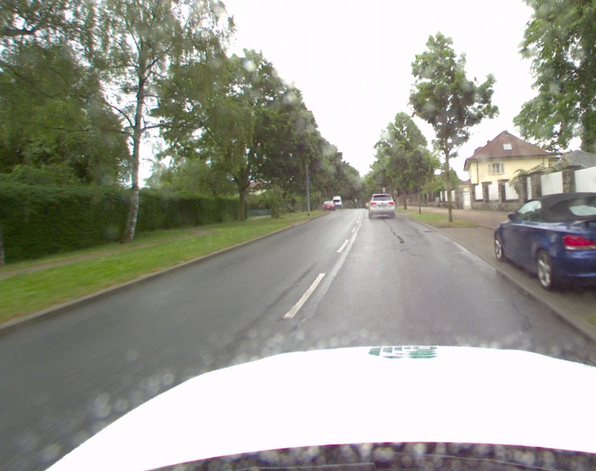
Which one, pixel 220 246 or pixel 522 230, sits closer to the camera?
pixel 522 230

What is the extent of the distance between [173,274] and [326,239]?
20.6 feet

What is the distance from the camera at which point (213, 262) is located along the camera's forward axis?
10726 millimetres

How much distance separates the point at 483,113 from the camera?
18.0m

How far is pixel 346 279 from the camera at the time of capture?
7583 millimetres

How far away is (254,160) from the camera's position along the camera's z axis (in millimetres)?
28124

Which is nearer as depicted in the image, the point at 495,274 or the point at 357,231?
the point at 495,274

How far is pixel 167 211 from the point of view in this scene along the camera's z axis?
95.4 ft

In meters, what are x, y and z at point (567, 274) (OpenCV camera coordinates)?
(3.64, 0.56, 5.08)

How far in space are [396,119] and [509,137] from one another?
86.9 feet

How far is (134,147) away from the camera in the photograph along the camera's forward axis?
67.5 feet

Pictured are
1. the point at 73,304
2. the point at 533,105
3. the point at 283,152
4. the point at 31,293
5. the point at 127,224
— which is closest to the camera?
the point at 73,304

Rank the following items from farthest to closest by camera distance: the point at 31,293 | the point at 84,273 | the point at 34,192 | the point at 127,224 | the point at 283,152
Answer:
the point at 283,152 > the point at 127,224 > the point at 34,192 > the point at 84,273 > the point at 31,293

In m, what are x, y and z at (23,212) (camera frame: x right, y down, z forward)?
(-7.92, -0.80, 14.97)

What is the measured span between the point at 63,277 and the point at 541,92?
70.3 feet

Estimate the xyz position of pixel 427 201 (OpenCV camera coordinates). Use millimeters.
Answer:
(18451, -4660, 56684)

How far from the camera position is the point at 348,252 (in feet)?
36.4

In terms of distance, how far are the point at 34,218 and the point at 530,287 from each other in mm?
17514

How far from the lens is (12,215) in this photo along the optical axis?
17045mm

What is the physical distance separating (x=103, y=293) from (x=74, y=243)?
554 inches

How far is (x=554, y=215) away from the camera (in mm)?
5506

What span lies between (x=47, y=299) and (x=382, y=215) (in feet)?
72.6

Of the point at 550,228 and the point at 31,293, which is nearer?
the point at 550,228
